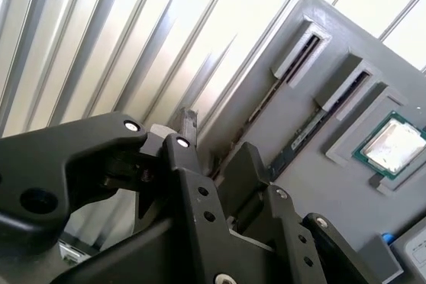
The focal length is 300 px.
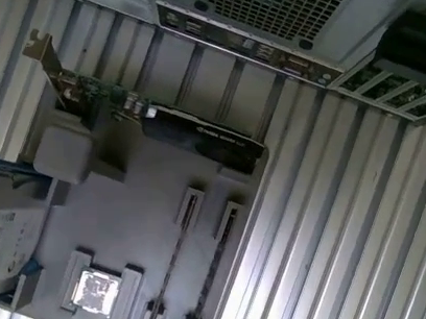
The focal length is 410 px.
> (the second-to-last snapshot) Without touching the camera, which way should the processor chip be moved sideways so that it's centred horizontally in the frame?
Left.
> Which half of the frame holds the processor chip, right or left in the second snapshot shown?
Left.
